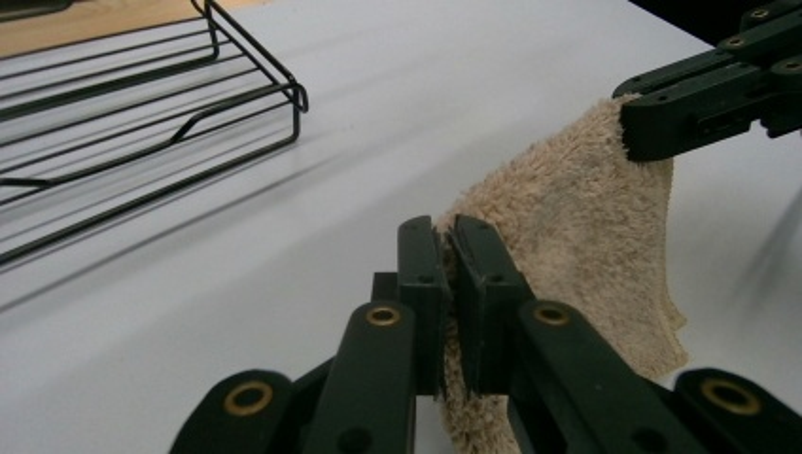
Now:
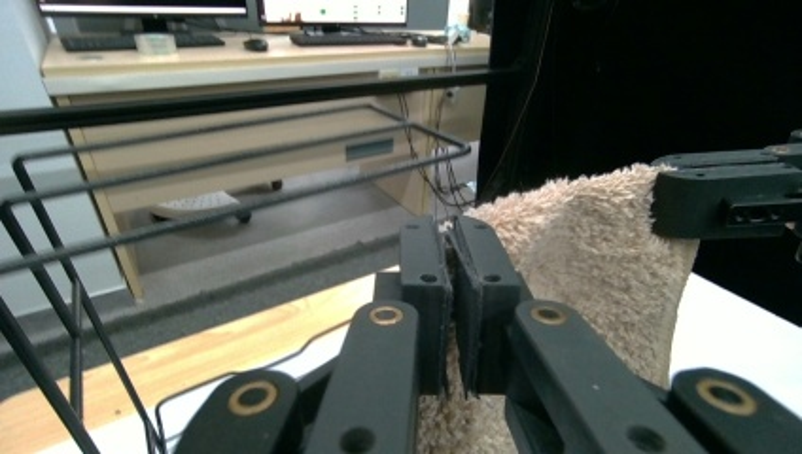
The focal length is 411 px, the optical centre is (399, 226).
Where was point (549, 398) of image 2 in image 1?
on the gripper
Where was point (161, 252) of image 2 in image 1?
out of view
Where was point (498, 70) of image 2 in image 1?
out of view
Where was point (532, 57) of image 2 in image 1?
out of view
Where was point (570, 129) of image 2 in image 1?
out of view
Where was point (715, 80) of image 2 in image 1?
out of view
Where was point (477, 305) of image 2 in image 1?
on the gripper
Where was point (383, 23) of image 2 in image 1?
out of view
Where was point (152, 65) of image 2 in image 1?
out of view
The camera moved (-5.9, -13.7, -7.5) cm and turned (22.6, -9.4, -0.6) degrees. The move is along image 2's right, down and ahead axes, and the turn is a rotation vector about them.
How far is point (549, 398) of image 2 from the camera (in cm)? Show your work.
Match in image 1: it moves with the camera, so can't triangulate
Estimated depth ≈ 5.6 cm
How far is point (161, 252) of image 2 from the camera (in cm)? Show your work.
Match in image 1: out of view, so can't triangulate
Estimated depth ≈ 157.2 cm
